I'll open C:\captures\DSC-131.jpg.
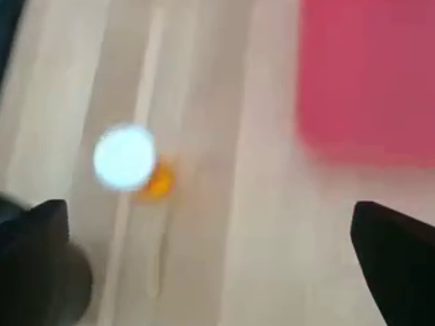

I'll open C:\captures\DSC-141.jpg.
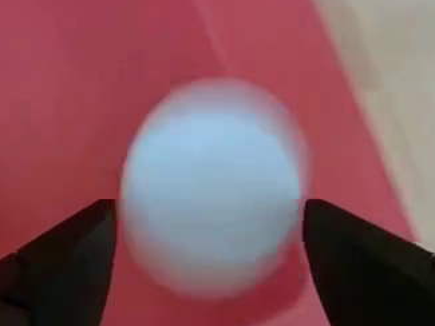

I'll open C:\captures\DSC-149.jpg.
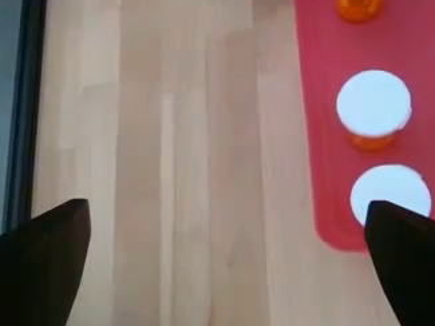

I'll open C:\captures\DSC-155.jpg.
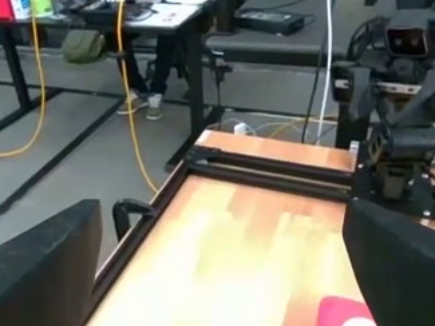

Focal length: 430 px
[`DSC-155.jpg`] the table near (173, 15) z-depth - 212.3 cm
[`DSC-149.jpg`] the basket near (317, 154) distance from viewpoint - 36.5 cm
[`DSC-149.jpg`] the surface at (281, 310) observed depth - 34.8 cm
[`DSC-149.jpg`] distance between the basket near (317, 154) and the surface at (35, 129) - 29.0 cm
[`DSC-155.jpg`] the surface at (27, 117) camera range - 298.8 cm
